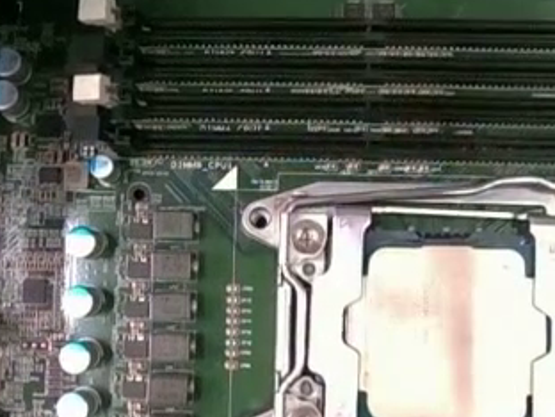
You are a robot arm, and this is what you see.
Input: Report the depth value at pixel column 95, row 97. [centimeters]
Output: Around 17.1 cm.
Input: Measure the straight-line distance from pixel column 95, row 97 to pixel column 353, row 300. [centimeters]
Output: Around 8.0 cm.
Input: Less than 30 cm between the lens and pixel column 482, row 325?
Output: Yes.
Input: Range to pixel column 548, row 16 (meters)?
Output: Around 0.186 m.
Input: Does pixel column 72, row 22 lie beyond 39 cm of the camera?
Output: No.
